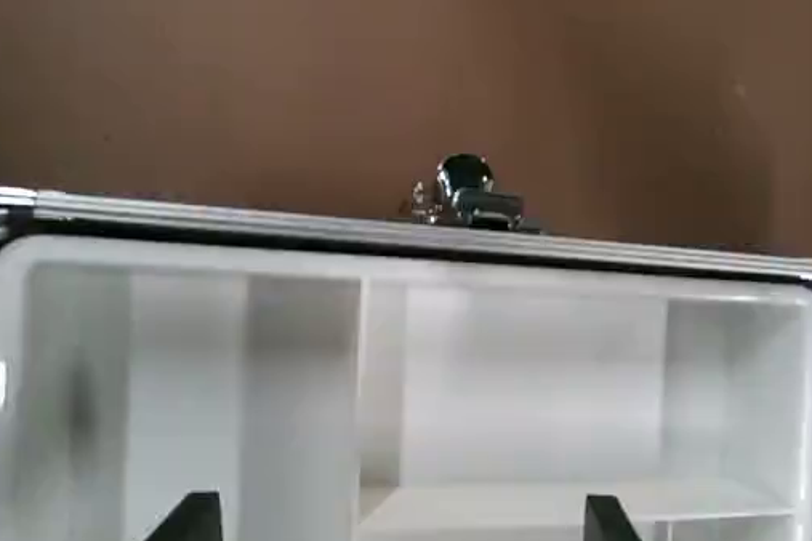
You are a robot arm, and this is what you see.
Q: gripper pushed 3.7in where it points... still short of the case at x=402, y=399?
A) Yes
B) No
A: B
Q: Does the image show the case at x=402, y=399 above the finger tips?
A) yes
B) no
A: A
